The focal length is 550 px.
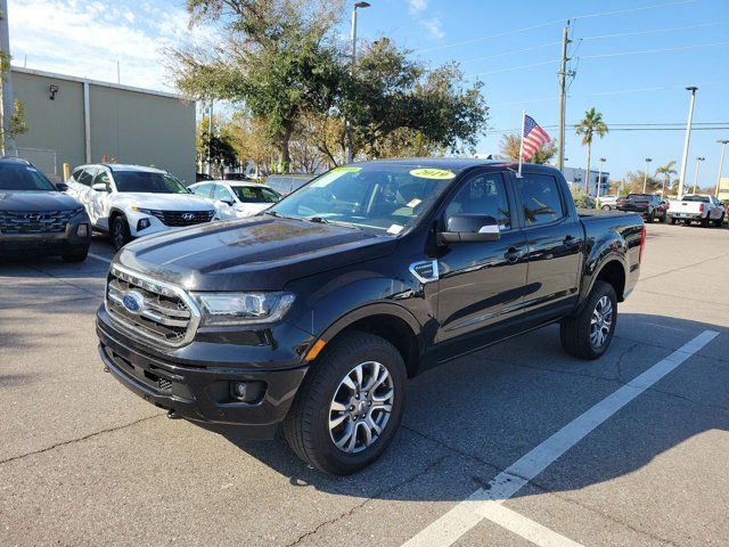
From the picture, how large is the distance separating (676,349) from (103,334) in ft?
18.5

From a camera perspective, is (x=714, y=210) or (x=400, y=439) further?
(x=714, y=210)

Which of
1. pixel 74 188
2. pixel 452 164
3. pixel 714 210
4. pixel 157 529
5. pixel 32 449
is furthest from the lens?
pixel 714 210

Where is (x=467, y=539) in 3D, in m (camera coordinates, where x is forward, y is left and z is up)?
(2.65, -0.50, -1.28)

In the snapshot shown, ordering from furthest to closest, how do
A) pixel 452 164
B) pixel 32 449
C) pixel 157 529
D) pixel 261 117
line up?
pixel 261 117 > pixel 452 164 > pixel 32 449 > pixel 157 529

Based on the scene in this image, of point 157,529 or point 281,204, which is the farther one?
point 281,204

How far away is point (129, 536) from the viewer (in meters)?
2.54

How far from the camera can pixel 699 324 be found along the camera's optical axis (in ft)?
23.4

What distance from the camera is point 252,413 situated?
2.73 metres

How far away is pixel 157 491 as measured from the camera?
289 cm

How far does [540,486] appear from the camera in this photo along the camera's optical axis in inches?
123

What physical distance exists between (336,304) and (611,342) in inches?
168

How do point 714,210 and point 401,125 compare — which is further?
point 714,210

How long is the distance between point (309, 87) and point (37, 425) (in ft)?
57.8

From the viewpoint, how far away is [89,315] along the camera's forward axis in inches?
239

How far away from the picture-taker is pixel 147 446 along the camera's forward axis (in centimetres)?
335

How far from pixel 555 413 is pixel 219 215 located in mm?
9403

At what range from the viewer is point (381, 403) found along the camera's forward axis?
3.21m

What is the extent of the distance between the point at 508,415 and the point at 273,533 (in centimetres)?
207

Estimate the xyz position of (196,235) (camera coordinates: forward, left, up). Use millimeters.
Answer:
(3574, 1094, 248)

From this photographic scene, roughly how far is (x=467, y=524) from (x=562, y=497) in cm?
63

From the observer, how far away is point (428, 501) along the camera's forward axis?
9.64 ft

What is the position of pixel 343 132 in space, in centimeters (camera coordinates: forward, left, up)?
(2186, 84, 560)
